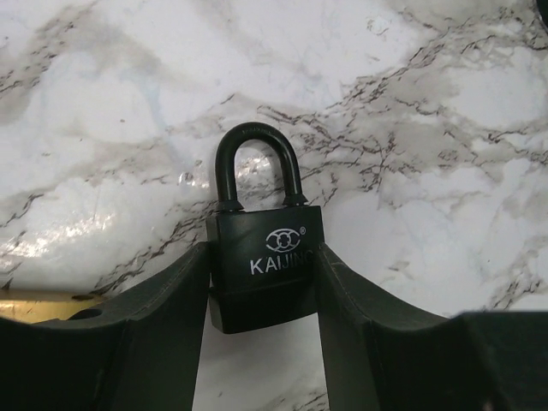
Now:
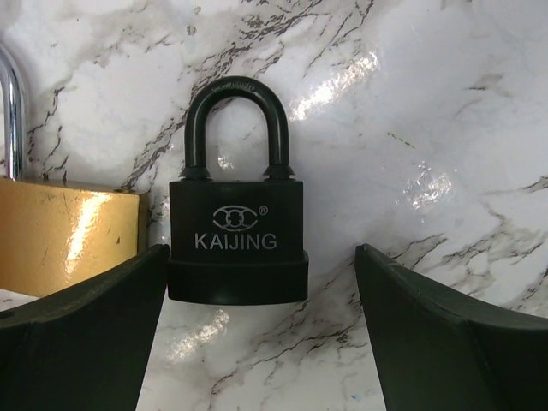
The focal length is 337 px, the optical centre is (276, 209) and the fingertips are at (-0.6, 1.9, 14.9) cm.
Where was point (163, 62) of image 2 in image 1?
[156, 196]
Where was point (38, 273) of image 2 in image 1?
out of view
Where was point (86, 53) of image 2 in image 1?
[79, 170]
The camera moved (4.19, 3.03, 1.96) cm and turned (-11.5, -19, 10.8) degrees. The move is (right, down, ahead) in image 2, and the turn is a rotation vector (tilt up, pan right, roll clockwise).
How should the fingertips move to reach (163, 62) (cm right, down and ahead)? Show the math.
Same point in image 1: (156, 196)
Lens distortion: small
Corrected for the turn = (156, 196) rotated by (11.5, 19, -10.8) degrees = (264, 141)
Shift in x = 264 - 163 = 101 px
Pixels from centre = 264 - 276 = -12 px
Depth = (focal length · move right - pixels from centre · move ahead) / shift = (337 · 4.19 - (-12) · 1.96) / 101 = (1412.03 - (-23.52)) / 101 = 1435.55 / 101 = 14.2 cm
Right of the camera = (x - centre x) · depth / focal length = (163 - 276) · 14.2 / 337 = -4.8 cm
Down from the camera = (y - centre y) · depth / focal length = (62 - 209) · 14.2 / 337 = -6.2 cm
Offset = (right, down, depth) - fingertips = (-4.8, -6.2, 14.2) - (-0.6, 1.9, 14.9) = (-4.2, -8.1, -0.7) cm
If I closed now, would that point be between the fingertips? no
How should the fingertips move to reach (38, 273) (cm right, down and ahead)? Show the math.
Same point in image 1: out of view, so can't triangulate
Estimated depth ≈ 14.3 cm
Right of the camera ≈ -10.3 cm
Down from the camera ≈ 2.8 cm
Offset = (right, down, depth) - fingertips = (-10.3, 2.8, 14.3) - (-0.6, 1.9, 14.9) = (-9.7, 0.9, -0.6) cm
If I closed now, would that point be between the fingertips? no
